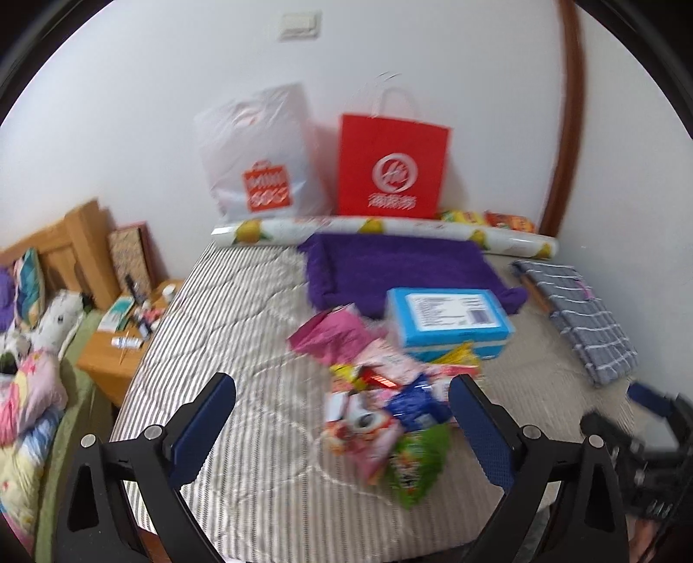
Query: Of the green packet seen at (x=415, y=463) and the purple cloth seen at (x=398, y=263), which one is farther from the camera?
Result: the purple cloth
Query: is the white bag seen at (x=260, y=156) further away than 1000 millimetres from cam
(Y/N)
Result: N
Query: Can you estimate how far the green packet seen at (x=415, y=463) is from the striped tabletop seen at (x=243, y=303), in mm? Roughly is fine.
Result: 327 millimetres
